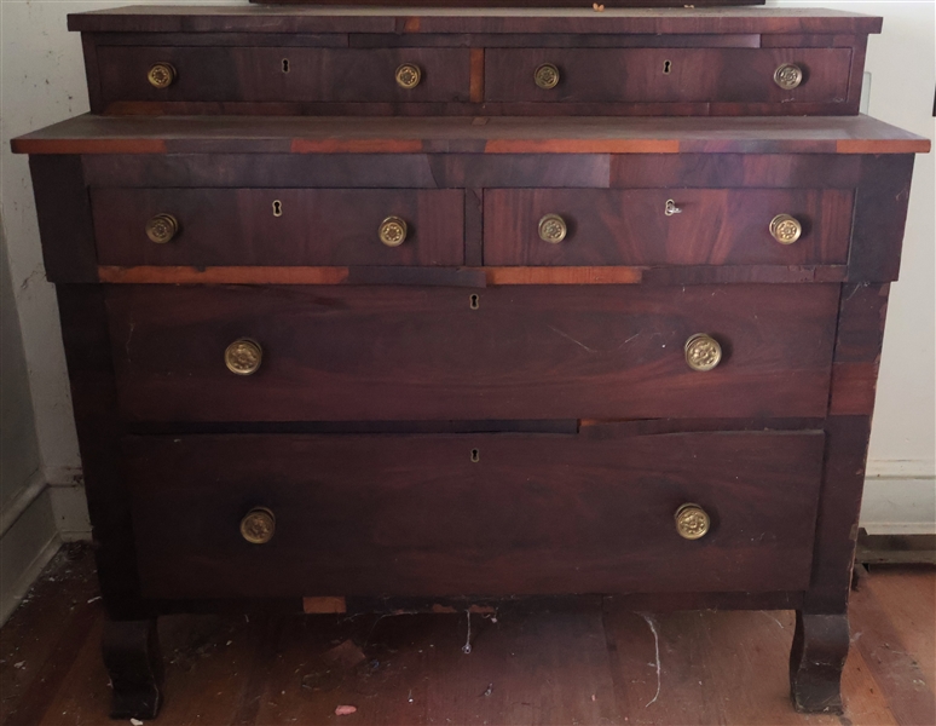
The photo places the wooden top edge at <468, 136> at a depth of 172 cm.
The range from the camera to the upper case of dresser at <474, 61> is 190 cm.
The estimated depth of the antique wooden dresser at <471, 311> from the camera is 179 cm.
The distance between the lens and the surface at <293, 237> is 176 cm.
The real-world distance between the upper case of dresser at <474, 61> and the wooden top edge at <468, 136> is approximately 22 cm.
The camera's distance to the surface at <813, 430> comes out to 186 cm.
